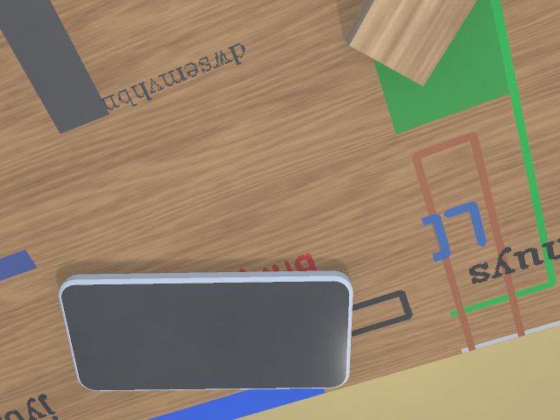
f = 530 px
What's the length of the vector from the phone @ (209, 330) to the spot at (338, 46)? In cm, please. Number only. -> 15.1
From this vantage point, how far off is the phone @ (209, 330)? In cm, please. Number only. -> 26.9
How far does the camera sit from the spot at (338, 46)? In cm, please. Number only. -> 22.0
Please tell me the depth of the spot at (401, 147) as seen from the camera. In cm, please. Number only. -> 23.7
